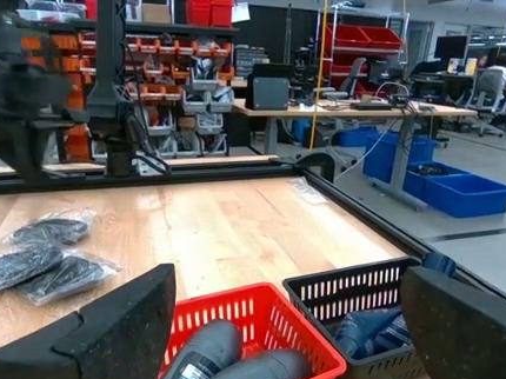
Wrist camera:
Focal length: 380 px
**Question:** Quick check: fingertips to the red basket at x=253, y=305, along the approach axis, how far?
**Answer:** 0.180 meters

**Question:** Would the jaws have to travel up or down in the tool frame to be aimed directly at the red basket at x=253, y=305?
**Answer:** down

